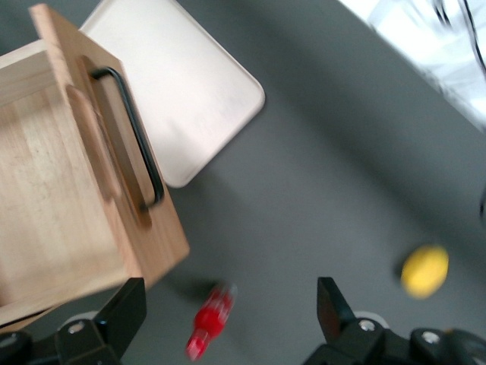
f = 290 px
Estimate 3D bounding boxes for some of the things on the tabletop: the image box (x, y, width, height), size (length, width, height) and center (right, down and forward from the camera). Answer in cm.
1. red bottle: [186, 283, 51, 78]; [5.5, 4.5, 17.7]; [-5.1, 22.3, 50.7] cm
2. yellow lemon: [401, 245, 48, 54]; [10.5, 5.6, 6.4]; [31.2, 15.8, 51.0] cm

